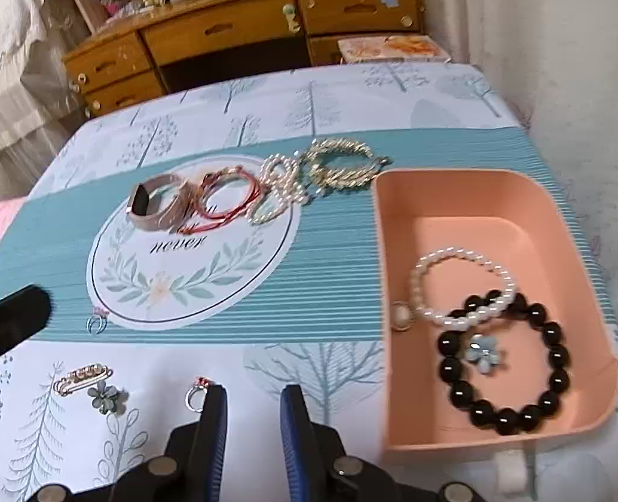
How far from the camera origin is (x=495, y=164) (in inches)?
11.90

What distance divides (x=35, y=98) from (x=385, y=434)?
1461 millimetres

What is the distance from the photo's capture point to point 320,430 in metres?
0.093

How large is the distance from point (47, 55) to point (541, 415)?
1.598 m

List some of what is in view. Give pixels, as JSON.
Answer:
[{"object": "black bead bracelet", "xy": [505, 361]}, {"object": "ring", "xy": [199, 394]}, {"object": "white pearl bracelet", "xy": [461, 284]}]

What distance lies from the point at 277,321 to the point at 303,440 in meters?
0.146

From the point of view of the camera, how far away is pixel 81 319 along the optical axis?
0.845 feet

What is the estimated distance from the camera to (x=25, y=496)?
157 millimetres

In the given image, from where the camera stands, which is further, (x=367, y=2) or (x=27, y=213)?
(x=367, y=2)

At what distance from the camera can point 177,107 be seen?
0.486m

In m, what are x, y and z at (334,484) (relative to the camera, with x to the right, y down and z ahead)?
(0.008, 0.052, 0.071)

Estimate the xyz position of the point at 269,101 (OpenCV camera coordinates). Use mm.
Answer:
(-44, -192, 438)

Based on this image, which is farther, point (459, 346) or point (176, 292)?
point (176, 292)

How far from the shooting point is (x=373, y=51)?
0.761m

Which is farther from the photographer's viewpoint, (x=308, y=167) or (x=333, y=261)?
(x=308, y=167)

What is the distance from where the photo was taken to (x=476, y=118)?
355 millimetres

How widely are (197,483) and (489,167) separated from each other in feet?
1.078

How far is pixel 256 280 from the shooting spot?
0.255 meters
